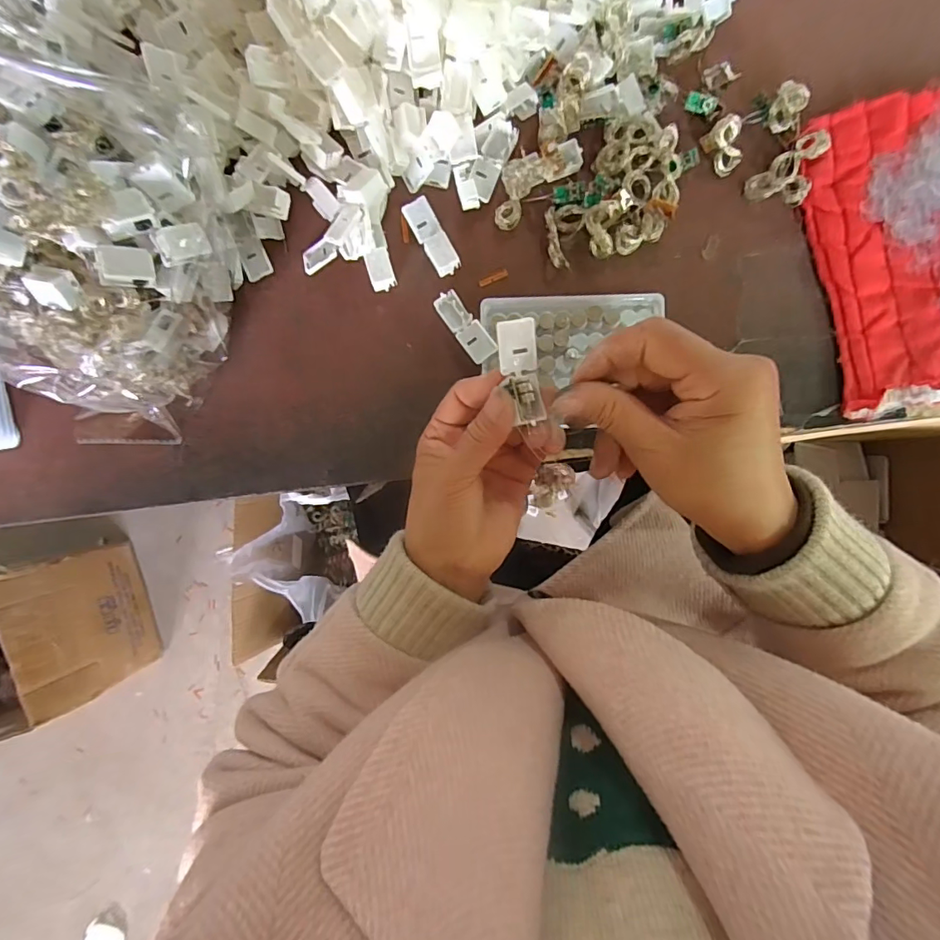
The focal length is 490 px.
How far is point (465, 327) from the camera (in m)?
0.351
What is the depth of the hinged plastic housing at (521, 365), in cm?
25.5
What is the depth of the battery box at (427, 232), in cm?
35.5
